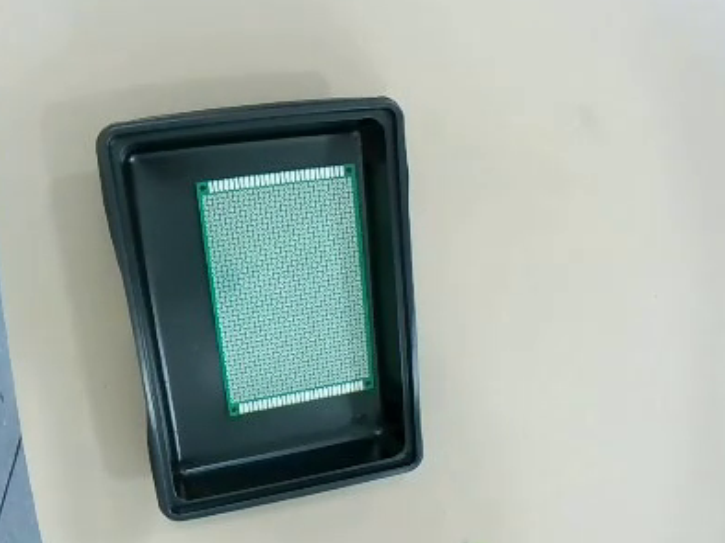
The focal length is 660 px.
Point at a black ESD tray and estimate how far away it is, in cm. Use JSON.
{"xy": [219, 462], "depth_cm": 34.6}
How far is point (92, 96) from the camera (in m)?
0.285
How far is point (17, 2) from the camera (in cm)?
26.3
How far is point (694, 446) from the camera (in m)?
0.444
